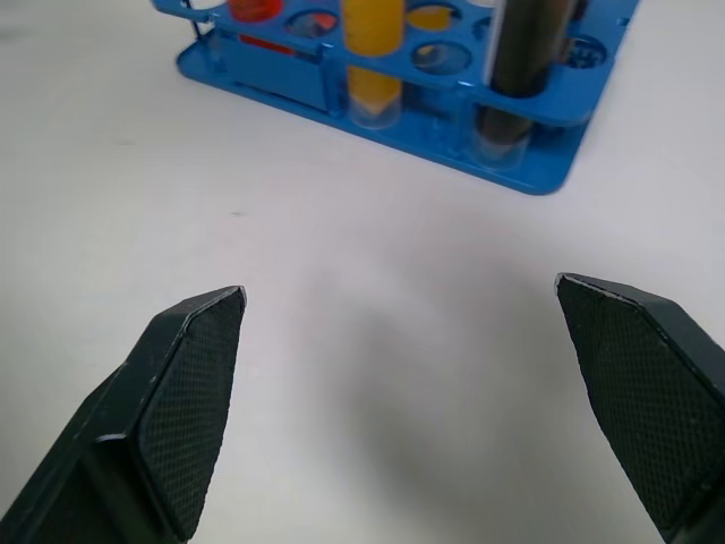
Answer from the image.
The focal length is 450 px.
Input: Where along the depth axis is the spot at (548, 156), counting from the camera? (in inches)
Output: Roughly 8.8 inches.
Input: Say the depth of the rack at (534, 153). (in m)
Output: Roughly 0.225 metres.
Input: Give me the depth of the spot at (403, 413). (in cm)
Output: Roughly 16.1 centimetres.
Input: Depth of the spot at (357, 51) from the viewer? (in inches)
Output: Roughly 8.3 inches.
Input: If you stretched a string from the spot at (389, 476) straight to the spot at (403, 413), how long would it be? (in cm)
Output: Roughly 2.2 centimetres.
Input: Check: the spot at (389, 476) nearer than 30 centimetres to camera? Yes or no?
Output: Yes.
